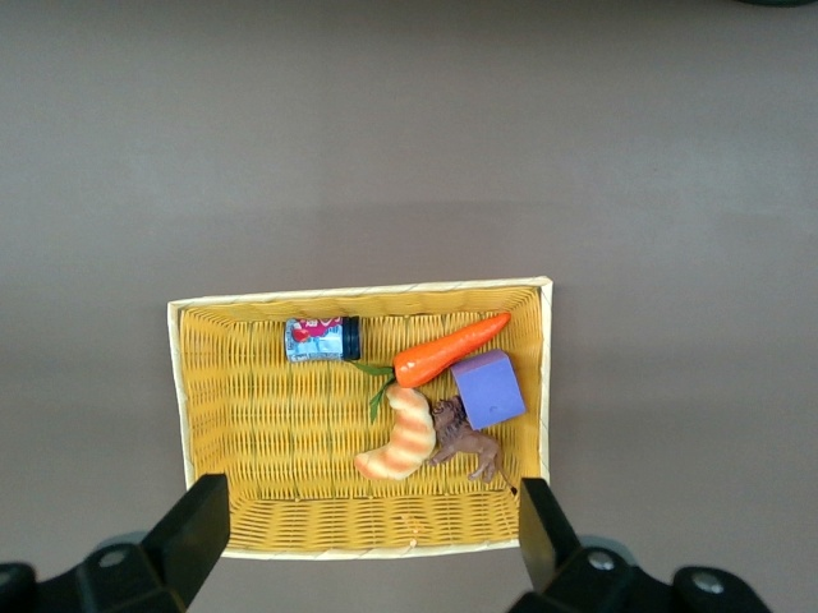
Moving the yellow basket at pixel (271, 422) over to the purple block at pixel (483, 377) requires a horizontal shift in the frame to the right.
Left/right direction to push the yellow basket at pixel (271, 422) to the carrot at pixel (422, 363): right.
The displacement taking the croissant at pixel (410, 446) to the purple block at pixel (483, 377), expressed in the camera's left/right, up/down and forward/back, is 8 centimetres to the right, 8 centimetres up and 2 centimetres back.
